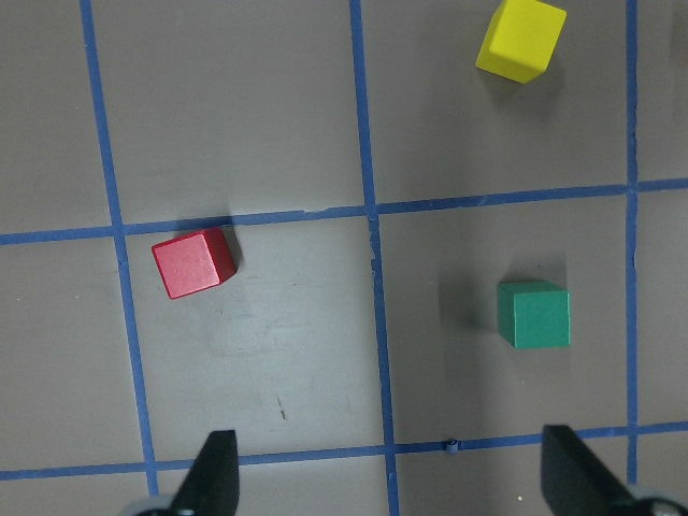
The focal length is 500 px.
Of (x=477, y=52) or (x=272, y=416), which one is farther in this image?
(x=272, y=416)

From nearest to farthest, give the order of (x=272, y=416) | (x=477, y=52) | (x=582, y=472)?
1. (x=582, y=472)
2. (x=477, y=52)
3. (x=272, y=416)

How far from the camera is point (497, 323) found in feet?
1.63

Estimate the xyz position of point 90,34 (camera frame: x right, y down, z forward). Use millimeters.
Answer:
(-238, -202, 456)

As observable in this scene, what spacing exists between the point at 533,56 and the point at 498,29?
0.04m

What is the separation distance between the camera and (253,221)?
486 mm

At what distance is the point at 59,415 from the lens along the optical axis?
52.3 cm

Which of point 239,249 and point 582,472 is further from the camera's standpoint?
point 239,249

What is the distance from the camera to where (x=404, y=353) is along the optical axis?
505mm

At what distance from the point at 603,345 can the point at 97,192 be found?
0.52m

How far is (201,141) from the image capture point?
1.552ft

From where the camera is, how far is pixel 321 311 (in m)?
0.50

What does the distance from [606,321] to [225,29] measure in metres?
0.46

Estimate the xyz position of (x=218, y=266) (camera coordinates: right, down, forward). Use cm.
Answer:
(-11.9, 0.8, 44.7)

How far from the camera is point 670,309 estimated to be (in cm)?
49.3

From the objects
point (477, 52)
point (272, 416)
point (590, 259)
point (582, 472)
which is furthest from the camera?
point (272, 416)

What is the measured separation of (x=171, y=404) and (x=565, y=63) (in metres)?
0.50

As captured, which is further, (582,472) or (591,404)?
(591,404)

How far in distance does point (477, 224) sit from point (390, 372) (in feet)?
0.56

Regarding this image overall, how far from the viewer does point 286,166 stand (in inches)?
18.73

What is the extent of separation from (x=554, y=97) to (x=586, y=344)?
0.793 ft

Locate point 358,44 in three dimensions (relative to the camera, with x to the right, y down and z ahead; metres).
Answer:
(0.005, -0.192, 0.455)

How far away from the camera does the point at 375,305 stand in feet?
1.63
